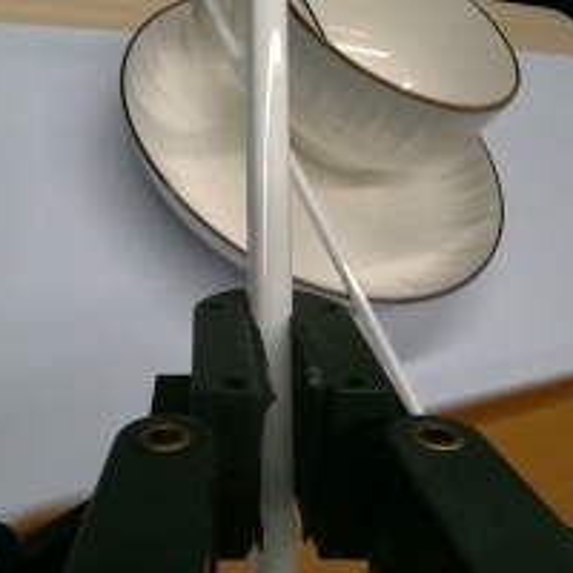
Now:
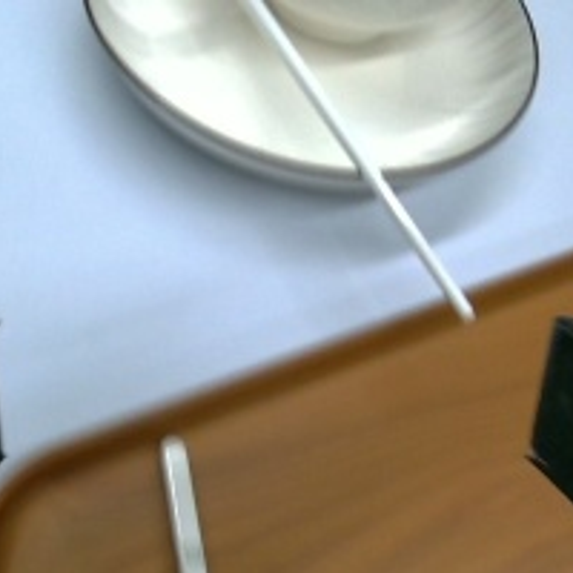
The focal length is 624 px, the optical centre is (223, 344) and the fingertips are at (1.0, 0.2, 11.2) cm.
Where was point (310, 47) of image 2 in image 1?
[310, 166]
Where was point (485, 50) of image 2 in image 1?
[459, 199]
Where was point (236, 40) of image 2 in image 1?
[246, 149]
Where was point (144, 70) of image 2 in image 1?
[159, 157]
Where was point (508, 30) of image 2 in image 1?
[480, 186]
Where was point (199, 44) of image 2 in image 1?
[212, 147]
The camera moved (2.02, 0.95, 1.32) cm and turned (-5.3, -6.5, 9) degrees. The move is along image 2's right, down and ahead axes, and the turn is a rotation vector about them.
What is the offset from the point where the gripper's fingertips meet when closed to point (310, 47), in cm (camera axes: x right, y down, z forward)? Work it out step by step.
Same point in image 1: (310, 166)
Lens distortion: small
Without the rotation = (310, 166) rotated by (5.3, 6.5, -9) degrees = (352, 80)
Disparity in x = 352 − 310 = 42 px
Pixels from centre = 352 − 223 = 129 px
Depth = (focal length × move right − pixels from centre × move ahead) ÷ disparity = (624 × 2.02 − 129 × 1.32) ÷ 42 = (1260.48 − 170.28) ÷ 42 = 1090.2 ÷ 42 = 26.0 cm
Right of the camera = (x − centre x) × depth ÷ focal length = (310 − 223) × 26.0 ÷ 624 = 3.6 cm
Down from the camera = (y − centre y) × depth ÷ focal length = (47 − 344) × 26.0 ÷ 624 = -12.4 cm
From the fingertips = (right, down, depth) − fingertips = (3.6, -12.4, 26.0) − (1.0, 0.2, 11.2) = (2.6, -12.6, 14.8) cm
Would the fingertips close on that exact spot? no
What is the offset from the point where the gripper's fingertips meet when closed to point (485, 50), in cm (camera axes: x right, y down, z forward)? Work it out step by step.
Same point in image 1: (459, 199)
Lens distortion: small
Without the rotation = (459, 199) rotated by (5.3, 6.5, -9) degrees = (519, 83)
Disparity in x = 519 − 485 = 34 px
Pixels from centre = 519 − 223 = 296 px
Depth = (focal length × move right − pixels from centre × move ahead) ÷ disparity = (624 × 2.02 − 296 × 1.32) ÷ 34 = (1260.48 − 390.72) ÷ 34 = 869.76 ÷ 34 = 25.6 cm
Right of the camera = (x − centre x) × depth ÷ focal length = (485 − 223) × 25.6 ÷ 624 = 10.7 cm
Down from the camera = (y − centre y) × depth ÷ focal length = (50 − 344) × 25.6 ÷ 624 = -12.1 cm
From the fingertips = (right, down, depth) − fingertips = (10.7, -12.1, 25.6) − (1.0, 0.2, 11.2) = (9.7, -12.3, 14.4) cm
Would the fingertips close on that exact spot? no
